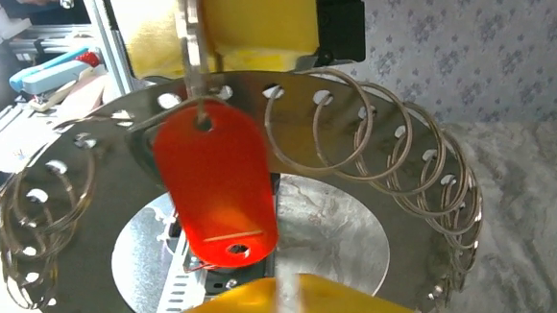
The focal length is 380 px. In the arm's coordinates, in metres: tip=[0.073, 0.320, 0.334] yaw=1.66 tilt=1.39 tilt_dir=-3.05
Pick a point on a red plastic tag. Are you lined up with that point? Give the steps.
Red plastic tag: at (213, 170)
Where the gripper would land, going straight down: below the image
Offset right in the image ≈ -0.014 m
Offset up in the image ≈ 0.000 m
Image right, in the arm's axes = (cos(yaw), sin(yaw)) = (cos(1.66), sin(1.66)) = (-0.089, 0.996)
Image up, in the arm's axes = (-sin(yaw), cos(yaw)) = (-0.996, -0.089)
Move = offset right × image right + offset up × image up = -0.014 × (-0.089, 0.996) + 0.000 × (-0.996, -0.089) = (0.001, -0.014) m
Target = tip + move = (0.073, 0.320) + (0.001, -0.014) = (0.074, 0.306) m
Length of the move = √(0.001² + (-0.014)²) = 0.014 m
Lined up (within 0.02 m)? 0.014 < 0.02, so yes
